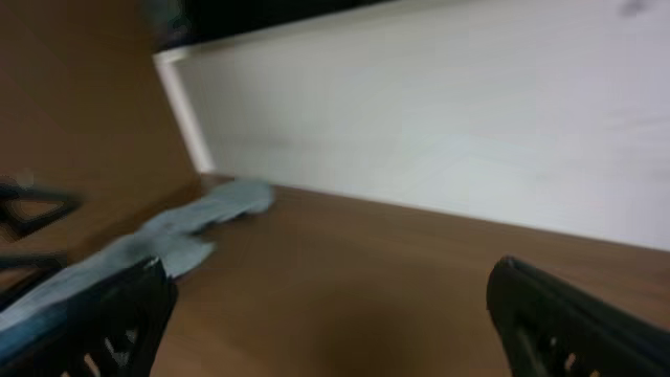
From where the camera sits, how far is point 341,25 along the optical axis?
0.620m

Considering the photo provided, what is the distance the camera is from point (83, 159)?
855 millimetres

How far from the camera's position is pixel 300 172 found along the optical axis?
881mm

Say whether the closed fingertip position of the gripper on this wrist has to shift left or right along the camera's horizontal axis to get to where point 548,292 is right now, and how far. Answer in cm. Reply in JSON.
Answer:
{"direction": "right", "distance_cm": 4.8}

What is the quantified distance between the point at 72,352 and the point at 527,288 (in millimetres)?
95

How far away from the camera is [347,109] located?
0.702 meters

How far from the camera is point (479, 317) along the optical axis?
448 mm

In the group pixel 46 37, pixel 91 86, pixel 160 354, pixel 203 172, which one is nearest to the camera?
pixel 160 354

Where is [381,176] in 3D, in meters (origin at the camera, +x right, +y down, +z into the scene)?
(0.107, -0.023, 0.734)

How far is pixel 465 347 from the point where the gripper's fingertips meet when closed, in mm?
396

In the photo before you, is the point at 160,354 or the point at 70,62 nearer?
the point at 160,354

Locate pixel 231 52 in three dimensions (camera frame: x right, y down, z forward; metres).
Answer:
(-0.242, -0.326, 0.820)

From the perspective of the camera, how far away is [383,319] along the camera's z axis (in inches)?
18.73

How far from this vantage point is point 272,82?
0.788 meters

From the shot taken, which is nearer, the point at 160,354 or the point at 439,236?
the point at 160,354

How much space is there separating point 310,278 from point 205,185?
0.608 m

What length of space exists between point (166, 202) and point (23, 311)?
16.97 inches

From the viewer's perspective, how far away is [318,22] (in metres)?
0.644

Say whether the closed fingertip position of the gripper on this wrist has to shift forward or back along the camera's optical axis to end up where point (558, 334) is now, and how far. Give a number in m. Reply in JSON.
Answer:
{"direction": "back", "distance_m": 0.025}

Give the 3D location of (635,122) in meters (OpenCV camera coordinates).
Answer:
(0.398, -0.086, 0.441)

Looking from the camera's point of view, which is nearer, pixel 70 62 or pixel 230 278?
pixel 230 278

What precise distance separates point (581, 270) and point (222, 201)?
761 millimetres

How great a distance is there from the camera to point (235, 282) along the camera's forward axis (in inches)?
23.95

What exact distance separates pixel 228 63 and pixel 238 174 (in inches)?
13.70

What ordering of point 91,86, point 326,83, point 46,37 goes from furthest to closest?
point 91,86, point 46,37, point 326,83

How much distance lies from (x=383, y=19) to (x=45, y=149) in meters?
0.815

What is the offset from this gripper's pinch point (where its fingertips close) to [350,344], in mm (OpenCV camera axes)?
(25, 174, 356)
